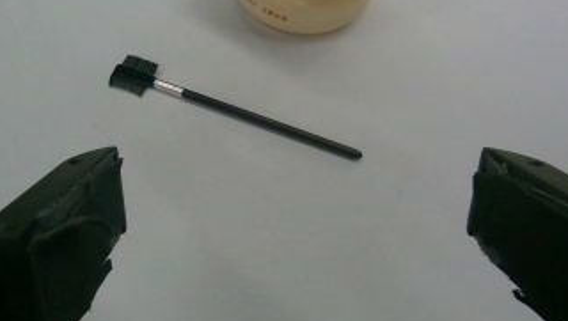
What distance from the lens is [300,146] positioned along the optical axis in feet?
0.754

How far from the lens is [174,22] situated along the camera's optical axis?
267 millimetres

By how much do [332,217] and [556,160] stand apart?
0.473 ft

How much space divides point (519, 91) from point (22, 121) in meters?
0.318

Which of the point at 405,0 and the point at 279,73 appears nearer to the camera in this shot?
the point at 279,73

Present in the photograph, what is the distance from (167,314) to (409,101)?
18.9 cm

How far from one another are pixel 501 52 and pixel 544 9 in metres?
0.066

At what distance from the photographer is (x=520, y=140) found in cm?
24.7

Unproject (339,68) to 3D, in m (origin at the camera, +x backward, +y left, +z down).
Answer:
(-0.261, -0.037, -0.062)

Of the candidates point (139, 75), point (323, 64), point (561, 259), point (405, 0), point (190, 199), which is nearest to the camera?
point (561, 259)

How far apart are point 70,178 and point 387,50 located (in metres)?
0.242

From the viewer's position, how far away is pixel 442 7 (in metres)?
0.298

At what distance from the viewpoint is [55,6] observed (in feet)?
0.871

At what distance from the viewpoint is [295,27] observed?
0.255 meters

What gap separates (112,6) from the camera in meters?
0.269

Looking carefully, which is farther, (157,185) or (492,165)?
(157,185)

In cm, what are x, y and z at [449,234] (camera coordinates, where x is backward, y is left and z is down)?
(-21.4, -8.8, 4.0)

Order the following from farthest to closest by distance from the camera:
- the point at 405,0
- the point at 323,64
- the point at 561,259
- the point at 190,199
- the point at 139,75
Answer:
the point at 405,0 > the point at 323,64 > the point at 139,75 > the point at 190,199 > the point at 561,259

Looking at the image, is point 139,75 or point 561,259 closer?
point 561,259

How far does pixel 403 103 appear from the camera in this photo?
9.89 inches

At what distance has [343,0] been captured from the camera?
0.805 feet

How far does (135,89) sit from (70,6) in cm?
9.7

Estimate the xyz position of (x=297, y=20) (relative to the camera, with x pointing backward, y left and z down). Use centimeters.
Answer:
(-25.1, -0.8, -9.2)
